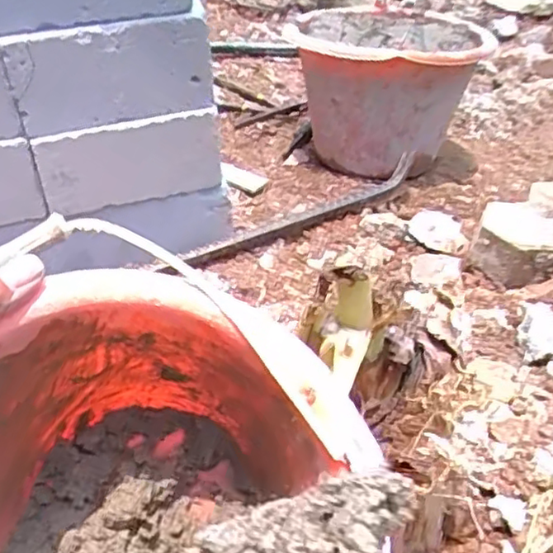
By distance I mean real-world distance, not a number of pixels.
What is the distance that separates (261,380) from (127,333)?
3.44 inches

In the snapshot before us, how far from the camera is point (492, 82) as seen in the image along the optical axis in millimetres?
1852

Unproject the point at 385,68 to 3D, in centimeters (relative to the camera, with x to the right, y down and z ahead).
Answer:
(14.5, -27.9, 88.3)

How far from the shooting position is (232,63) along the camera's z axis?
4.237ft

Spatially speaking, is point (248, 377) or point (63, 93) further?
point (63, 93)

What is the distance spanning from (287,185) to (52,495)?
60.4 centimetres

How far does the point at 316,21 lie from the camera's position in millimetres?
1019

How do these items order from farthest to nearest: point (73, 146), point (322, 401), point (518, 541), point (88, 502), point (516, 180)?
point (516, 180) > point (73, 146) > point (518, 541) > point (88, 502) > point (322, 401)

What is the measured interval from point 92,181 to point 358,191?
0.38 m

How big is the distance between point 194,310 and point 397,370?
0.16 meters

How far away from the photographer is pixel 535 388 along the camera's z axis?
0.62 m

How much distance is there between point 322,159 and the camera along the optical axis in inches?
40.17

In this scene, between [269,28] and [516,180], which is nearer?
[516,180]

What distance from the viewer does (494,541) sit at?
1.790 ft

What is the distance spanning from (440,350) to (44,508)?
312 mm

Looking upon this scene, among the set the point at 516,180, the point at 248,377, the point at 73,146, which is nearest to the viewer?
the point at 248,377

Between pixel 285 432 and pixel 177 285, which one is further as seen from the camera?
pixel 285 432

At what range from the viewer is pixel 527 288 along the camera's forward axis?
0.79 meters

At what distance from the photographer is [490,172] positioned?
42.83 inches

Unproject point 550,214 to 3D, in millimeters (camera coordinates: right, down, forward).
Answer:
(351, -80, 845)

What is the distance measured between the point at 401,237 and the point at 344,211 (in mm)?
82

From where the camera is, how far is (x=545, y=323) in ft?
2.18

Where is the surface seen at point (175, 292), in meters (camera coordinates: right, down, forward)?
(-0.055, 0.009, 0.355)
